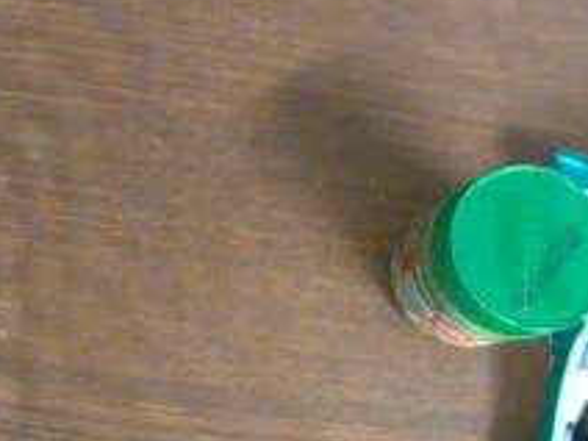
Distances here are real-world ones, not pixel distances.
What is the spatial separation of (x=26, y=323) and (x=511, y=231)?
0.218 metres

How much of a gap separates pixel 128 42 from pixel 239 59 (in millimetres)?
58

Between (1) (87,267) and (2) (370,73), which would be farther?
(2) (370,73)

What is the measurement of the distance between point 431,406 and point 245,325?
0.093 m

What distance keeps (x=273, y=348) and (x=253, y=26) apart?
0.165 metres

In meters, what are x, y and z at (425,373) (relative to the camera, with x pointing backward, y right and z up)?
(-0.448, 0.059, -0.071)

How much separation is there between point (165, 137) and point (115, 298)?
0.084 metres

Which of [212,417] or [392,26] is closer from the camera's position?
[212,417]

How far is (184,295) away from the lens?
17.04 inches

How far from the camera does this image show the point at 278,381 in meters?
0.433

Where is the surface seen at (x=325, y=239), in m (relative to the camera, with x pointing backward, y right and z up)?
(-0.452, 0.014, -0.009)

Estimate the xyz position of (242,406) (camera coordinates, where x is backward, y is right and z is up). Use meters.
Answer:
(-0.428, -0.025, -0.086)

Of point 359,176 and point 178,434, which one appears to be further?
point 359,176

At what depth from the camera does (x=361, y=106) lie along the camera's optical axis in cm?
47.1

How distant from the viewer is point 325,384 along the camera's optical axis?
1.434 ft

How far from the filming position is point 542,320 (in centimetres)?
37.9

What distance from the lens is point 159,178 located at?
44.2 centimetres

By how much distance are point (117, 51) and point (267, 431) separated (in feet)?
0.657

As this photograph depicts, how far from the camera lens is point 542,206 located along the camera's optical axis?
38.4 centimetres

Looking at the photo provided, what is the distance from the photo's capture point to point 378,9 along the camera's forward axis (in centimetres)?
48.5

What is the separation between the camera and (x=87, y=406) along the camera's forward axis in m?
0.414
